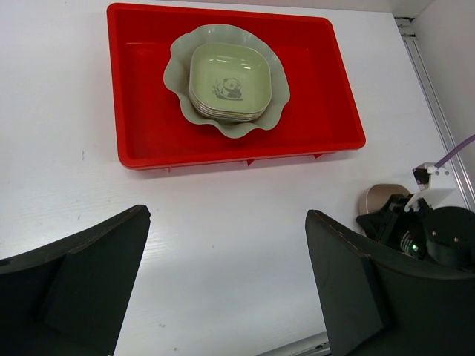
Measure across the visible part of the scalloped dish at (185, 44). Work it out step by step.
Actual size ≈ 21.7 cm
Edges: (170, 57), (286, 103)
Size in the image = √((286 - 170)² + (103 - 57)²) = 125 px
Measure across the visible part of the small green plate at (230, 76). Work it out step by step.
Actual size ≈ 14.6 cm
Edges: (190, 75), (270, 80)
Size in the image = √((270 - 190)² + (80 - 75)²) = 80 px
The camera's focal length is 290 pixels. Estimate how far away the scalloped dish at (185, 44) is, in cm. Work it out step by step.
Depth = focal length · actual size / size in the image = 290 · 21.7 / 125 = 50.3 cm
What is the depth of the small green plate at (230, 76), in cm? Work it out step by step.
Depth = focal length · actual size / size in the image = 290 · 14.6 / 80 = 52.9 cm
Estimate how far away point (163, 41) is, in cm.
56.3
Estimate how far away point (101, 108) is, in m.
0.51
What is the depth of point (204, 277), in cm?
47.9
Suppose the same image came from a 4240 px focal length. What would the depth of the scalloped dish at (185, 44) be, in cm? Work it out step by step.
Depth = focal length · actual size / size in the image = 4240 · 21.7 / 125 = 736.1 cm
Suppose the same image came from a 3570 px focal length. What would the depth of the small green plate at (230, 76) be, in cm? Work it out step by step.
Depth = focal length · actual size / size in the image = 3570 · 14.6 / 80 = 651.5 cm
